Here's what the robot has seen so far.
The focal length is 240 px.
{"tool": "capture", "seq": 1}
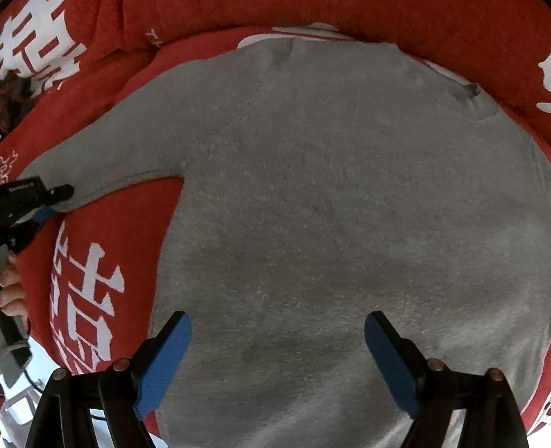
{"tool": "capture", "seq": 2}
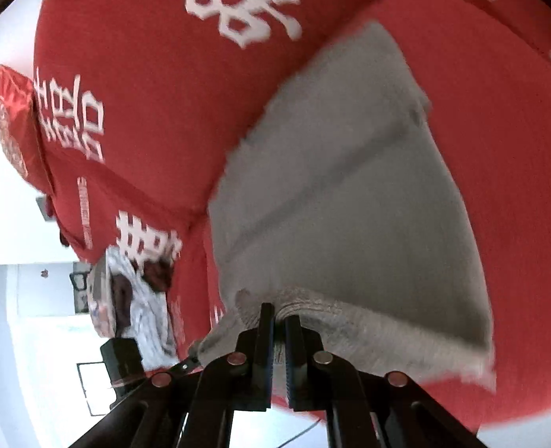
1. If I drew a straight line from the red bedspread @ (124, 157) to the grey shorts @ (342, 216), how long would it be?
approx. 20.1 inches
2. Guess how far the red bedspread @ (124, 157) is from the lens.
approx. 18.9 inches
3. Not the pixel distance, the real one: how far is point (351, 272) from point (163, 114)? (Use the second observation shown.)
approx. 16.3 inches
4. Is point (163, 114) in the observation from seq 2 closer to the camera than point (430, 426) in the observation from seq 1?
no
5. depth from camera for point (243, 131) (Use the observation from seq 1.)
approx. 7.6 inches
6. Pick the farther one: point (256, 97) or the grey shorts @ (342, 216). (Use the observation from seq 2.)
point (256, 97)
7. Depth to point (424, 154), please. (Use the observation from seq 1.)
approx. 7.1 inches
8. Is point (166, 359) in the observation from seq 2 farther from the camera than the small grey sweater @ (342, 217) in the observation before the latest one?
yes
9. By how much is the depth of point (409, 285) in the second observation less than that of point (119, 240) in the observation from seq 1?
1.5 inches
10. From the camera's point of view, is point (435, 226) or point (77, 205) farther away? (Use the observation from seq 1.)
point (77, 205)
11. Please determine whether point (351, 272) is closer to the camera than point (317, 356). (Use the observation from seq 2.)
no
